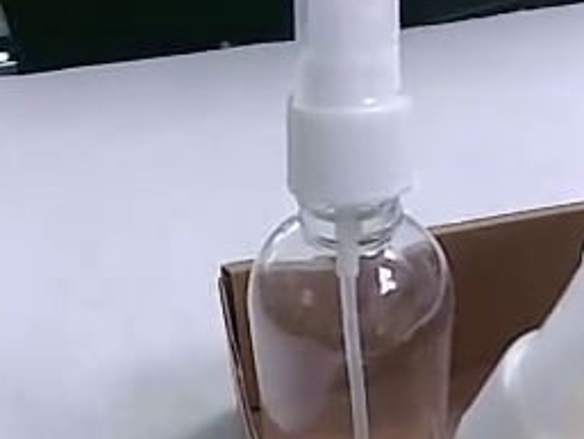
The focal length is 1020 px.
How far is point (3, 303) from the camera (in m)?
0.359
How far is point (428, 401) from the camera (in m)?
0.230
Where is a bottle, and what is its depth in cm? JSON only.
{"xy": [353, 301], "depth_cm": 20.7}
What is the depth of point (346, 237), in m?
0.201
